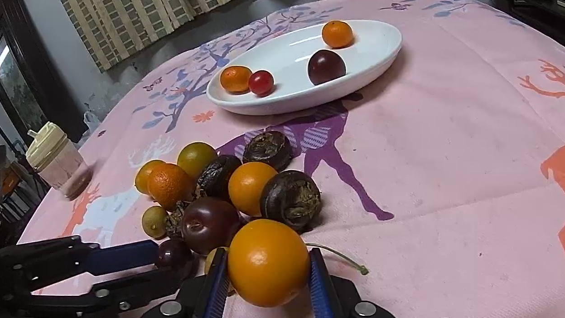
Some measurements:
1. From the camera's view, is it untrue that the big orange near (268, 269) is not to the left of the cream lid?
No.
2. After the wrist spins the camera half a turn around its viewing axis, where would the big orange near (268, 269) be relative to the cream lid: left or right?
Left.
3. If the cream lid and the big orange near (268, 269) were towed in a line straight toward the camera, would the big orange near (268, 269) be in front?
Yes.
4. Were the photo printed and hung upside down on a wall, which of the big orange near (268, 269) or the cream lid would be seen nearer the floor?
The cream lid.
